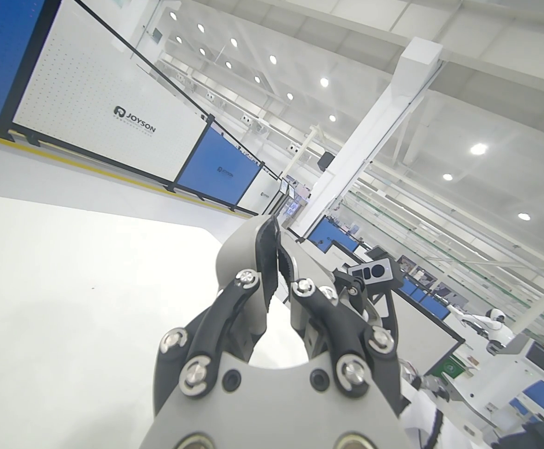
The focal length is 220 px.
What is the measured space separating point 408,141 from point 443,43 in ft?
5.557

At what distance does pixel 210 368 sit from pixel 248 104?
6059 mm

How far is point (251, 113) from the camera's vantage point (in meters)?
5.273

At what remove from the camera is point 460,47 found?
6.867 feet

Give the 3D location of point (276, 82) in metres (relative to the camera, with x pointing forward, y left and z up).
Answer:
(4.707, -0.100, 3.092)

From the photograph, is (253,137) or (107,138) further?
(253,137)

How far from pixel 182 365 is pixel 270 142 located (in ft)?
18.006

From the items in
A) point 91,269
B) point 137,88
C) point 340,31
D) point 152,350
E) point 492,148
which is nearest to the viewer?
point 152,350

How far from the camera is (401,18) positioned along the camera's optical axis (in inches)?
94.91

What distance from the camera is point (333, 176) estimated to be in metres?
2.989

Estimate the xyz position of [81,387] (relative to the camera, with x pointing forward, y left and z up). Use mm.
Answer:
(203, 194, -164)

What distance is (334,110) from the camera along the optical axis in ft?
14.167

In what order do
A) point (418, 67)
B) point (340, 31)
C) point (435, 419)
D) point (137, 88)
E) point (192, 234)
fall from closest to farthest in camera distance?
point (435, 419) → point (192, 234) → point (137, 88) → point (418, 67) → point (340, 31)

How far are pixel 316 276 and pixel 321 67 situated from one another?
4507 mm

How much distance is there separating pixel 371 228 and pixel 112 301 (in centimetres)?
543.7

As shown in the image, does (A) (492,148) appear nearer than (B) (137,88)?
No

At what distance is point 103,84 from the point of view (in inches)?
67.03

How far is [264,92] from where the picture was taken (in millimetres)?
5139

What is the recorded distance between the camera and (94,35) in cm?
152.9

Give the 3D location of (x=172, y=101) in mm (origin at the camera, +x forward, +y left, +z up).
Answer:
(2118, 980, 1206)

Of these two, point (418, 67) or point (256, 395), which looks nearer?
point (256, 395)

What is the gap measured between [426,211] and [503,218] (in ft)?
4.409

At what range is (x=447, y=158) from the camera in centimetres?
338.2
